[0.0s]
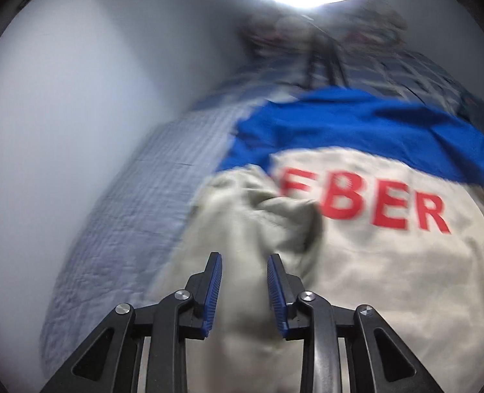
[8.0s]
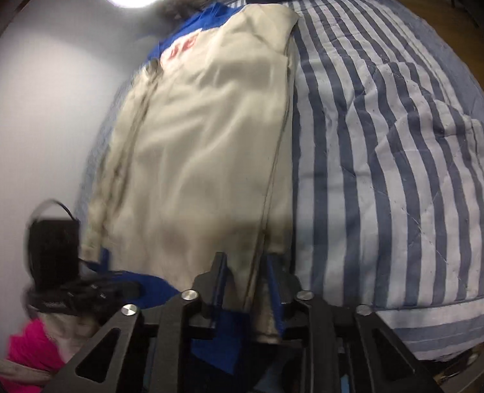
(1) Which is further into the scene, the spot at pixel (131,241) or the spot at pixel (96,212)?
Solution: The spot at pixel (96,212).
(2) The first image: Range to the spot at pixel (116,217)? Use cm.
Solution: 29.5cm.
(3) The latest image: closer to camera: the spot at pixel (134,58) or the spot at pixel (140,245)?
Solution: The spot at pixel (140,245).
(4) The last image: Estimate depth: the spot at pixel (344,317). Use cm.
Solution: 6.3cm.
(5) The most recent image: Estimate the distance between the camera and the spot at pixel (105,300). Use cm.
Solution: 13.8cm.
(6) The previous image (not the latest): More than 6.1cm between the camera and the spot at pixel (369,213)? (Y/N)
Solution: Y.
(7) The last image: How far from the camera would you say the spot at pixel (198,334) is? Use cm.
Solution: 6.5cm.
